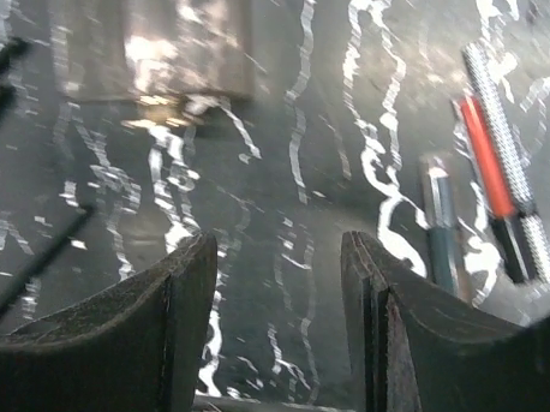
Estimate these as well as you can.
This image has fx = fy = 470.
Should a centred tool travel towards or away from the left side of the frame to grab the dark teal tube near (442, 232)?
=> Away from
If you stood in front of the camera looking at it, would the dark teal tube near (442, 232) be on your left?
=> Yes
